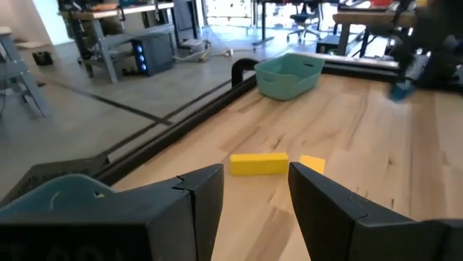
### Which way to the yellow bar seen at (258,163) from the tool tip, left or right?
right

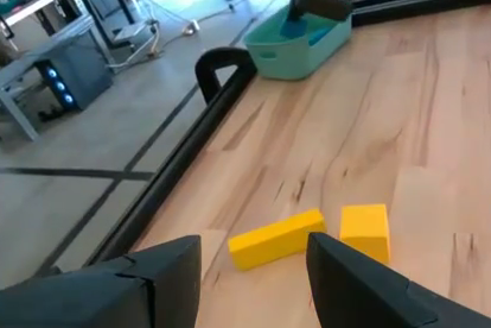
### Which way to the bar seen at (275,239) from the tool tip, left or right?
right

